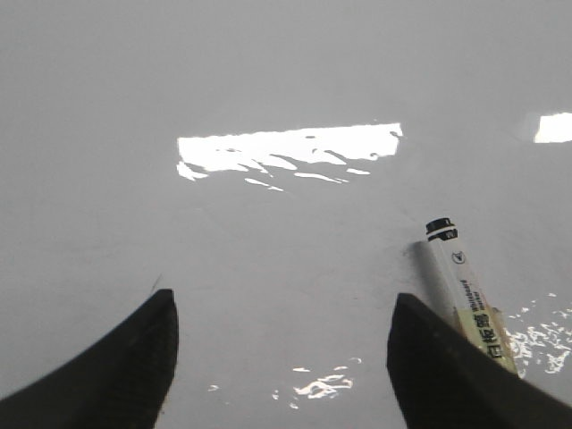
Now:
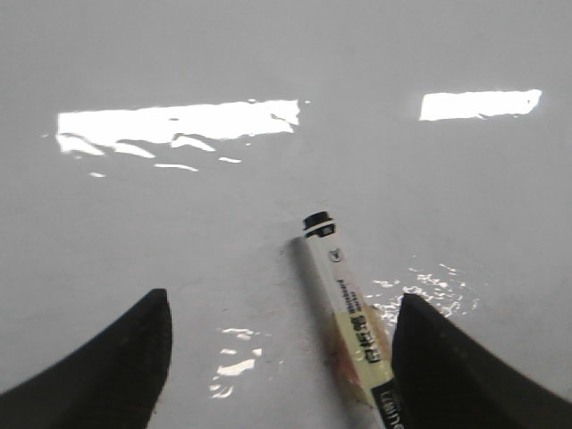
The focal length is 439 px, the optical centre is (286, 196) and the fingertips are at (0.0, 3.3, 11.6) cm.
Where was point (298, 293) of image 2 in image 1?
[420, 291]
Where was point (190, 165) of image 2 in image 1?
[325, 175]
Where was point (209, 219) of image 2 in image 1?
[340, 221]
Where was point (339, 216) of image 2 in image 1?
[459, 225]
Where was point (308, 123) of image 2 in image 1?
[426, 140]
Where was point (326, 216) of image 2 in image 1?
[448, 222]
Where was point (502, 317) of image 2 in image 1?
out of view
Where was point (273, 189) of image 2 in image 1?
[395, 198]
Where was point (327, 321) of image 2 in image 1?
[448, 319]
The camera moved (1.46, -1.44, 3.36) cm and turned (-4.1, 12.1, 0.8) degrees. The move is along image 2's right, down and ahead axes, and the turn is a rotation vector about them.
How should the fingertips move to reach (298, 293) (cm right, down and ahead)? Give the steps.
In image 1: (420, 291)
Lens distortion: small
With the camera's turn undone = (420, 291) rotated by (4.1, -12.1, -0.8) degrees = (323, 254)
Disparity in y = 254 - 293 = -39 px
Pixels from centre = 254 - 196 = 58 px
Depth = (focal length * move down - pixels from centre * move ahead) / disparity = (439 * (-1.44) - 58 * 3.36) / (-39) = (-632.16 - 194.88) / (-39) = -827.04 / (-39) = 21.2 cm
Right of the camera = (x - centre x) * depth / focal length = (298 - 286) * 21.2 / 439 = 0.6 cm
Down from the camera = (y - centre y) * depth / focal length = (293 - 196) * 21.2 / 439 = 4.7 cm
From the fingertips = (right, down, depth) - fingertips = (0.6, 4.7, 21.2) - (0.0, 3.3, 11.6) = (0.6, 1.4, 9.6) cm
If I closed now, would that point be between the fingertips? no
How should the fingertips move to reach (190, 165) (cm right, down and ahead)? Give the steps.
In image 1: (325, 175)
Lens distortion: small
With the camera's turn undone = (325, 175) rotated by (4.1, -12.1, -0.8) degrees = (231, 143)
Disparity in x = 231 - 190 = 41 px
Pixels from centre = 231 - 286 = -55 px
Depth = (focal length * move right - pixels from centre * move ahead) / disparity = (439 * 1.46 - (-55) * 3.36) / 41 = (640.94 - (-184.8)) / 41 = 825.74 / 41 = 20.1 cm
Right of the camera = (x - centre x) * depth / focal length = (190 - 286) * 20.1 / 439 = -4.4 cm
Down from the camera = (y - centre y) * depth / focal length = (165 - 196) * 20.1 / 439 = -1.4 cm
From the fingertips = (right, down, depth) - fingertips = (-4.4, -1.4, 20.1) - (0.0, 3.3, 11.6) = (-4.4, -4.7, 8.5) cm
If I closed now, would that point be between the fingertips? no
